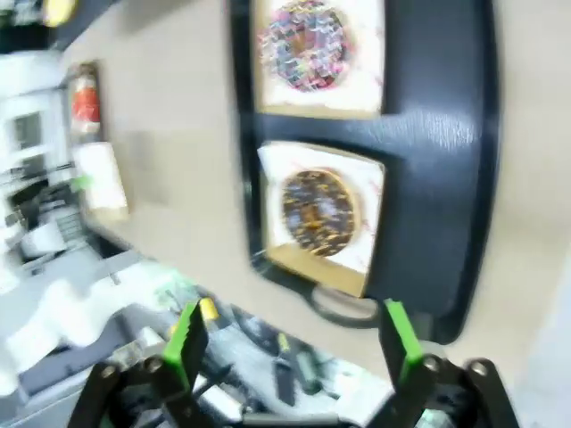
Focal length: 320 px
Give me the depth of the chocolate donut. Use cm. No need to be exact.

33cm

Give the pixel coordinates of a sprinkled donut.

(308, 37)

